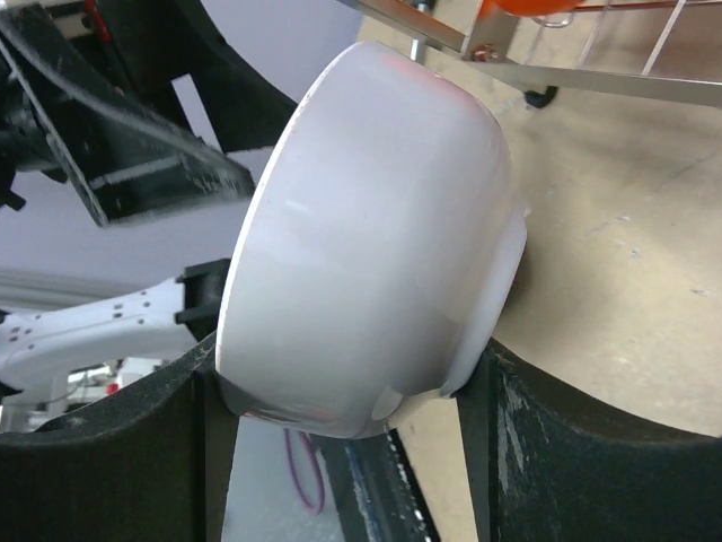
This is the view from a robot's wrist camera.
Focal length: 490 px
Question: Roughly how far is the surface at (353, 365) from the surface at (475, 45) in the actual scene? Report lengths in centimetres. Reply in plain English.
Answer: My estimate is 22.5 centimetres.

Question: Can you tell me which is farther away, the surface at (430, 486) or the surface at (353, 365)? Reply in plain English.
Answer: The surface at (430, 486) sits farther back.

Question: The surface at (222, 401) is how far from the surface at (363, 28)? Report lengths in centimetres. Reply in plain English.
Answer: Roughly 57.5 centimetres.

